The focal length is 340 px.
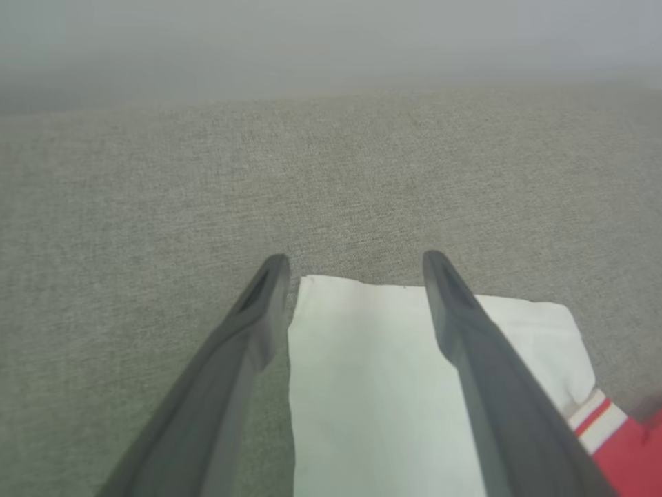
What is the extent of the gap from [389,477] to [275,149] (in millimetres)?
186

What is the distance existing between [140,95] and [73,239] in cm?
22.3

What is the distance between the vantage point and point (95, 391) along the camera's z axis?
0.15m

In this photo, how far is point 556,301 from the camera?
0.18m

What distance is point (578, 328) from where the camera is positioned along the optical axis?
6.93 inches

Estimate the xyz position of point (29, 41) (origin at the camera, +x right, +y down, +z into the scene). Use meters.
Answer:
(-0.241, -0.165, 0.281)

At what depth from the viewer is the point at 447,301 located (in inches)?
3.19

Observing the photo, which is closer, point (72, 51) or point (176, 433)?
point (176, 433)

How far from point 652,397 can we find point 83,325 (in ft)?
0.95

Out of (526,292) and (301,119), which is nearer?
(526,292)

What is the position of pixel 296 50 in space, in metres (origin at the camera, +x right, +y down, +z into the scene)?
(-0.033, -0.186, 0.316)

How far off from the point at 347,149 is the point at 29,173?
0.576 ft

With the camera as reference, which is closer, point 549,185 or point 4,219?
point 4,219

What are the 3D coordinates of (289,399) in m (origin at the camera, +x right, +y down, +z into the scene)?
(-0.017, 0.065, 0.151)

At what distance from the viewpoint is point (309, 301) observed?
0.17m

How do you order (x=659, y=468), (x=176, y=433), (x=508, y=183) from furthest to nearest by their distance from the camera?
(x=508, y=183), (x=659, y=468), (x=176, y=433)

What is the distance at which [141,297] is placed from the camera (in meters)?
0.17

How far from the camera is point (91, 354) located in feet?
0.50

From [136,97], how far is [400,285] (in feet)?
1.05

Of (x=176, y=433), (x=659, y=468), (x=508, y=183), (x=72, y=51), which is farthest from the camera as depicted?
(x=72, y=51)

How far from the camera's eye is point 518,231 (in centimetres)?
20.2

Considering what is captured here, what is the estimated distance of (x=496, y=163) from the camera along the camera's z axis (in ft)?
0.75

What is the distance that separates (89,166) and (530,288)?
257mm
